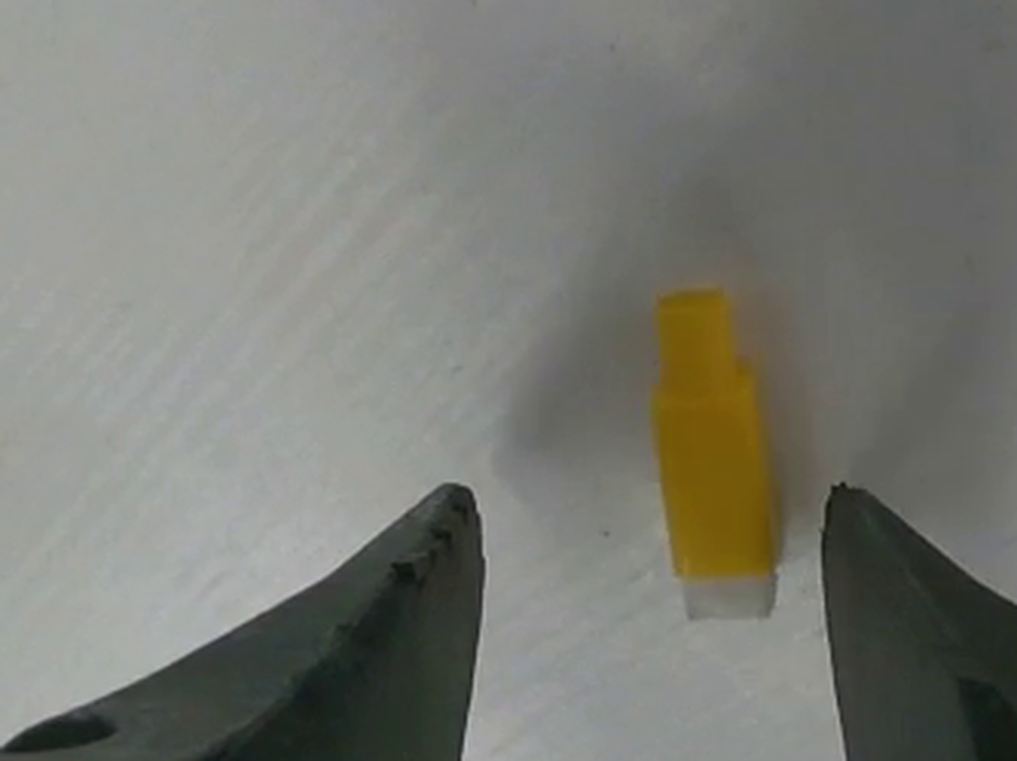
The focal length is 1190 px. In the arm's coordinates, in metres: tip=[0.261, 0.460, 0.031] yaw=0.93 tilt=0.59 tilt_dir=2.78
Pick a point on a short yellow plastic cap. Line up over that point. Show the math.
Short yellow plastic cap: at (713, 459)
Spot straight below the gripper: (653, 509)
Gap right in the picture ~ 0.008 m
Gap up in the picture ~ 0.008 m
Picture right, in the arm's axes = (cos(yaw), sin(yaw)) = (cos(0.93), sin(0.93)) = (0.598, 0.802)
Picture up, in the arm's axes = (-sin(yaw), cos(yaw)) = (-0.802, 0.598)
Move = gap right * picture right + gap up * picture up = 0.008 * (0.598, 0.802) + 0.008 * (-0.802, 0.598) = (-0.002, 0.011) m
New position = tip + move = (0.261, 0.460) + (-0.002, 0.011) = (0.259, 0.471) m
Length of the move = sqrt((-0.002)**2 + 0.011**2) = 0.011 m
Lined up to begin with (within 0.02 m)? 0.011 < 0.02, so yes
